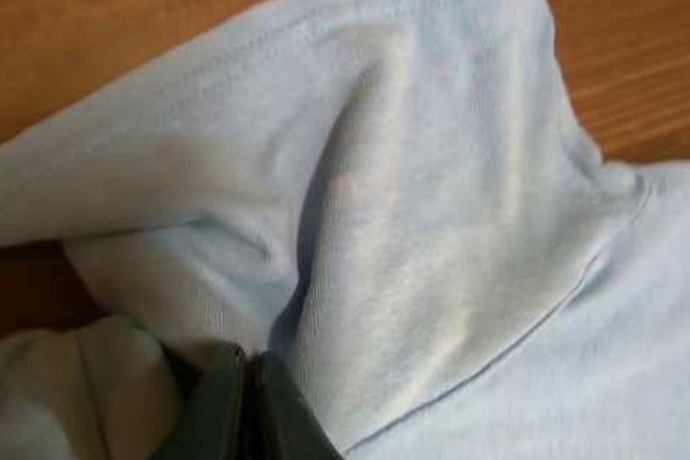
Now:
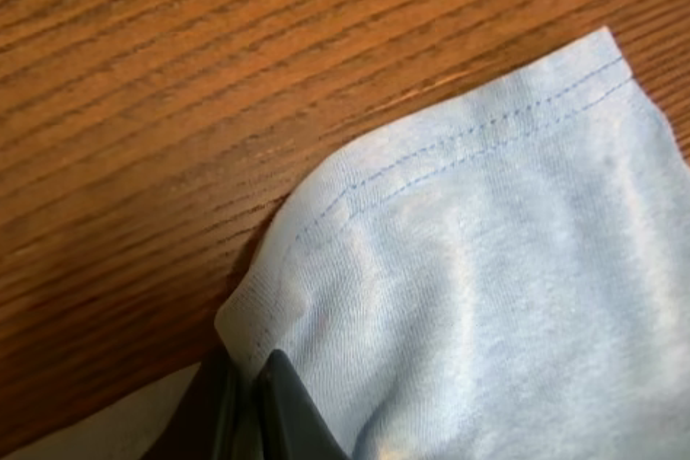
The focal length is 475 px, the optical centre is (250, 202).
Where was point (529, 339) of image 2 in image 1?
[422, 168]
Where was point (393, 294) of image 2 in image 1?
[332, 115]
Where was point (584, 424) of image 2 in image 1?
[446, 233]
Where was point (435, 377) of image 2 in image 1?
[350, 181]
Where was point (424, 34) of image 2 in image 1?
out of view
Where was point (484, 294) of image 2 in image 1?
[397, 129]
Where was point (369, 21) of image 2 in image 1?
out of view
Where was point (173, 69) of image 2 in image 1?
out of view
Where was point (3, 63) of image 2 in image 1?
out of view
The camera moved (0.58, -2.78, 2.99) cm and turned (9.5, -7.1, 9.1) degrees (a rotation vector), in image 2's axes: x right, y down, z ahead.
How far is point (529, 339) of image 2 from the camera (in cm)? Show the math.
Match in image 1: (422, 168)
Lens distortion: small
Corrected for the turn = (422, 168) rotated by (-9.5, 7.1, -9.1) degrees = (490, 214)
Disparity in y = 214 − 339 = -125 px
Pixels from centre = 214 − 202 = 12 px
Depth = (focal length × move down − pixels from centre × move ahead) / disparity = (475 × (-2.78) − 12 × 2.99) / (-125) = (-1320.5 − 35.88) / (-125) = -1356.38 / (-125) = 10.9 cm
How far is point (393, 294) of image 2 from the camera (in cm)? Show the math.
Match in image 1: (332, 115)
Lens distortion: small
Corrected for the turn = (332, 115) rotated by (-9.5, 7.1, -9.1) degrees = (383, 177)
Disparity in y = 177 − 294 = -117 px
Pixels from centre = 177 − 202 = -25 px
Depth = (focal length × move down − pixels from centre × move ahead) / disparity = (475 × (-2.78) − (-25) × 2.99) / (-117) = (-1320.5 − (-74.75)) / (-117) = -1245.75 / (-117) = 10.6 cm
